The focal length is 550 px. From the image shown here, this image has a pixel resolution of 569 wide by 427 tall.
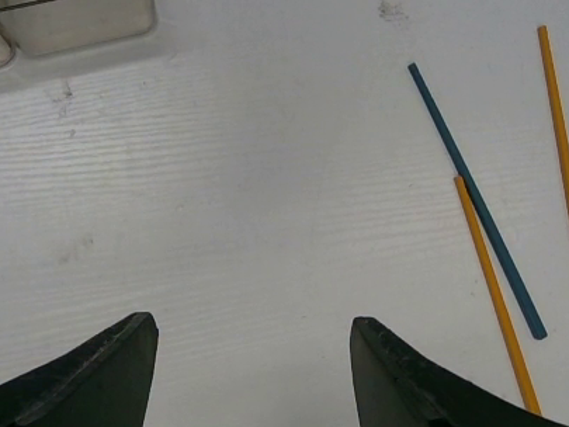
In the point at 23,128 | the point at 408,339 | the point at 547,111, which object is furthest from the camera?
the point at 547,111

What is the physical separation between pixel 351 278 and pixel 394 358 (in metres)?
0.217

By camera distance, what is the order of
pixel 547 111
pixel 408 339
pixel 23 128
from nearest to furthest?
pixel 23 128 → pixel 408 339 → pixel 547 111

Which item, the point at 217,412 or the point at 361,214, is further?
the point at 361,214

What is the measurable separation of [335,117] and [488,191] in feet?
0.346

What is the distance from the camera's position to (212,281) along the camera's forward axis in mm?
309

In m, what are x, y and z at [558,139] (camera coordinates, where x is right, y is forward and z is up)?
(0.171, 0.350, 0.046)

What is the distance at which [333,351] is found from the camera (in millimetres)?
317

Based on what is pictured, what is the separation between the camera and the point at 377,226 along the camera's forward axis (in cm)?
32.8

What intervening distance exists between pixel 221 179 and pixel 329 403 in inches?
5.70

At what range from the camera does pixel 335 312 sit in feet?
1.047

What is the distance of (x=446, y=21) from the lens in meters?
0.345

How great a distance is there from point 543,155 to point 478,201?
53 millimetres

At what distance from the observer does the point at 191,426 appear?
0.300 metres

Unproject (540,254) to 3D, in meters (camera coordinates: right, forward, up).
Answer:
(0.160, 0.344, -0.026)

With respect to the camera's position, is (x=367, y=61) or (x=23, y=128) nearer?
(x=23, y=128)

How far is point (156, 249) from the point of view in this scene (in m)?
0.305

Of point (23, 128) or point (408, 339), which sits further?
point (408, 339)

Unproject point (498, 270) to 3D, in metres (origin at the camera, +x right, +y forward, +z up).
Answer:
(0.132, 0.338, -0.035)

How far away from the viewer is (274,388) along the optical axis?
0.310m

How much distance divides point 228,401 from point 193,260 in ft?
0.271

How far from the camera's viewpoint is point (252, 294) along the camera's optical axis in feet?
1.024

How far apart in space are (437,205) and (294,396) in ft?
0.468
